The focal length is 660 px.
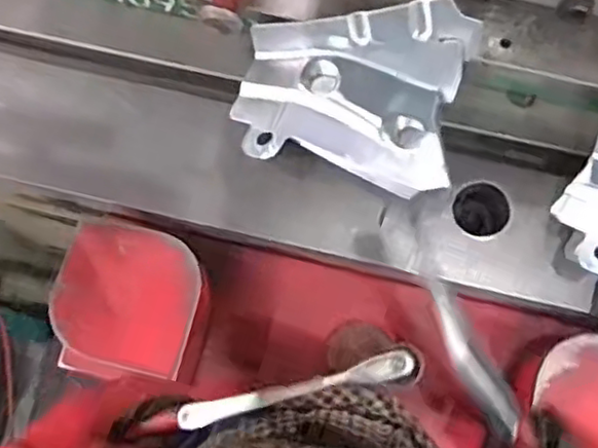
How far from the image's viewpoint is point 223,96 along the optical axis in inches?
24.42

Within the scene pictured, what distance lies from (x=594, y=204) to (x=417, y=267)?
0.152 meters

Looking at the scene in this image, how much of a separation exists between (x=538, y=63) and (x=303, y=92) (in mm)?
202

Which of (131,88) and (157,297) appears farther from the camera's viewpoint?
(131,88)

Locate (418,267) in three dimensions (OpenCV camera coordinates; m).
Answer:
(0.103, 0.038, 0.566)

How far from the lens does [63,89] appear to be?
0.641 meters

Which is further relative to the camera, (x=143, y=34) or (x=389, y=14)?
(x=143, y=34)

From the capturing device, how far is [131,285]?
572mm

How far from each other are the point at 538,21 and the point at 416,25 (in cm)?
10.8

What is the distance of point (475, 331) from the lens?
0.639 m

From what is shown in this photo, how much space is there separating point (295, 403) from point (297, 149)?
23.2 cm

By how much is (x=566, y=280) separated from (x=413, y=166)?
0.563ft

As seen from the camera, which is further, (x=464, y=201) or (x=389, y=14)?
(x=464, y=201)

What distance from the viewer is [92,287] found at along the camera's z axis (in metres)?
0.561

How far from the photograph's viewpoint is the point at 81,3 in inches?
24.73

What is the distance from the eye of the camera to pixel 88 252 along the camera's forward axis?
0.559 m

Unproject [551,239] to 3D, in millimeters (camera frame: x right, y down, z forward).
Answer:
(222, 14, 579)

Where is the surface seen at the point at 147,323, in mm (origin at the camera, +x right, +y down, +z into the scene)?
(-131, 86, 576)

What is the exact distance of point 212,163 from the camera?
24.24 inches

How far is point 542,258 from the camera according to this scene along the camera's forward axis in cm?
57.3

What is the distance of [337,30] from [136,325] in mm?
304
